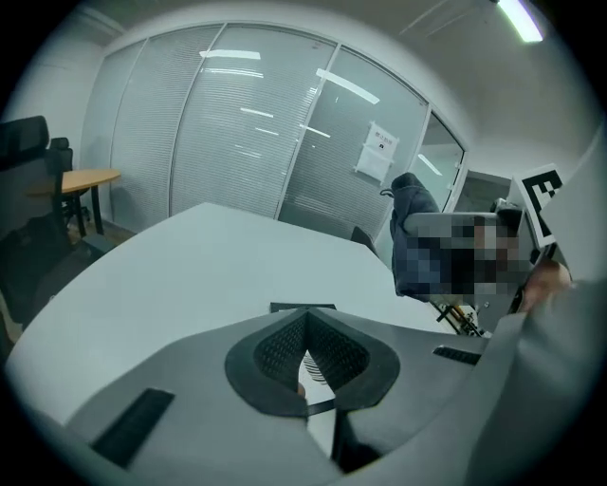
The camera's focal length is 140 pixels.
point <292, 289>/point <380, 173> farther from lens	point <380, 173>
d_depth(point <371, 218>, point <229, 310>)	1254 mm
camera depth of point <266, 301>	279 mm
point <359, 222> z-depth	1480 mm
distance from camera to point <184, 147>	928 mm
